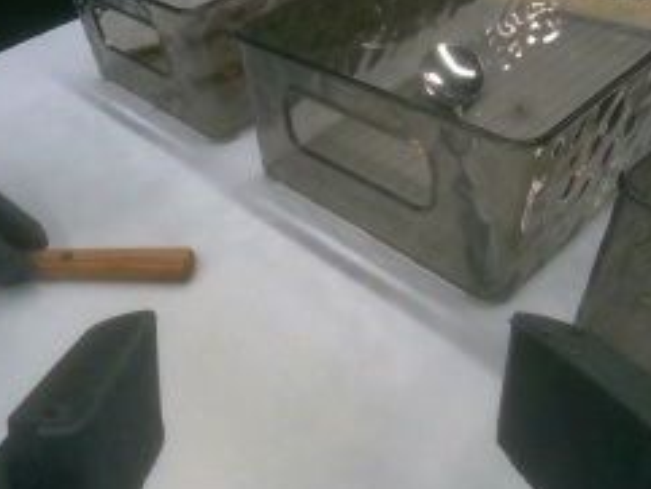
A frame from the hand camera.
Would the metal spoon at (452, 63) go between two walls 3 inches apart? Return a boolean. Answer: true
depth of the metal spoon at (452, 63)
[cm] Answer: 32.9 centimeters
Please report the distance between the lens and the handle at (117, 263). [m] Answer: 0.270 meters
